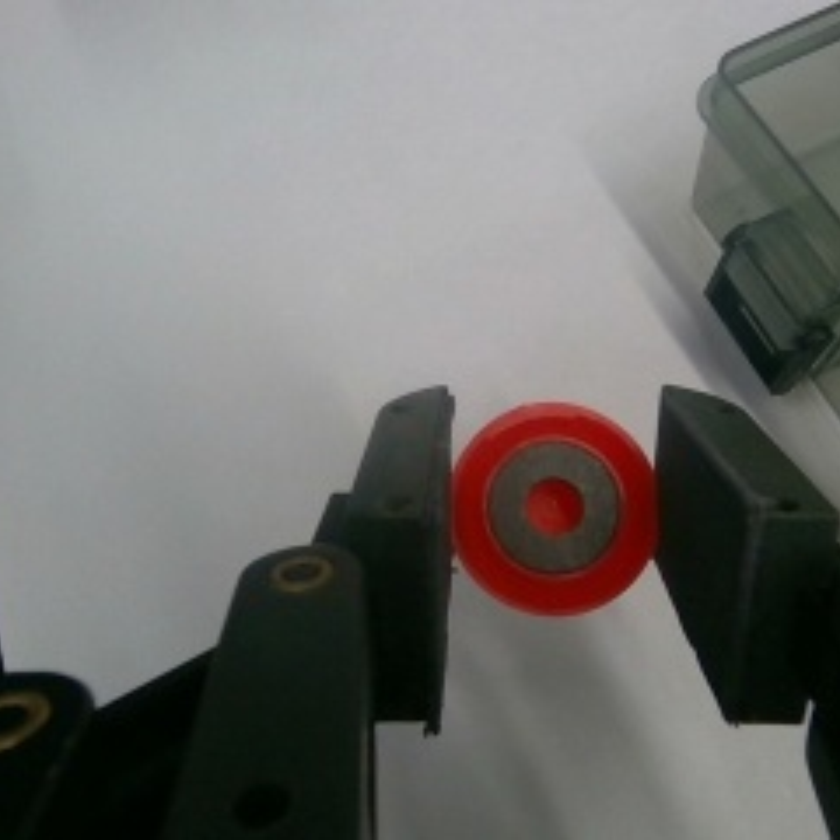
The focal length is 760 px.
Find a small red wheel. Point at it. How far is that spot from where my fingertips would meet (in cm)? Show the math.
Where the fingertips would meet: pixel (545, 463), depth ≈ 11.2 cm
Small red wheel: pixel (554, 481), depth ≈ 9.0 cm
Forward = object depth - fingertip depth = 9.0 - 11.2 = -2.2 cm
Right of the fingertips ≈ -0.1 cm
Down from the fingertips ≈ 0.1 cm
Straight-line distance = √(forward² + right² + down²) = √((-2.2)² + (-0.1)² + 0.1²) = 2.2 cm
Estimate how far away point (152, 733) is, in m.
0.063
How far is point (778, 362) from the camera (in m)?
0.141
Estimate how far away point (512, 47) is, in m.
0.193
